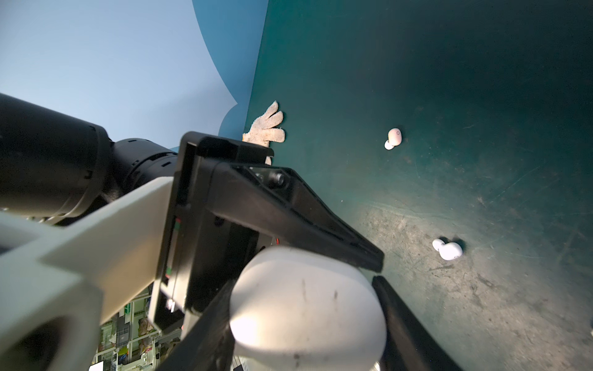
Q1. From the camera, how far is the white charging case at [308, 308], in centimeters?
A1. Around 6.9cm

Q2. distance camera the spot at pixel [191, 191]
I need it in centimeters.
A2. Around 9.7cm

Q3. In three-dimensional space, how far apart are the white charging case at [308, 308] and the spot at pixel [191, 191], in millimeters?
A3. Around 69mm

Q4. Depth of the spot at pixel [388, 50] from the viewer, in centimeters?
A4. Around 29.5cm

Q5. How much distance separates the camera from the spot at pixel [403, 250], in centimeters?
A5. Around 27.3cm

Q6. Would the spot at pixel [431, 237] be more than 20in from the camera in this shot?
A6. No

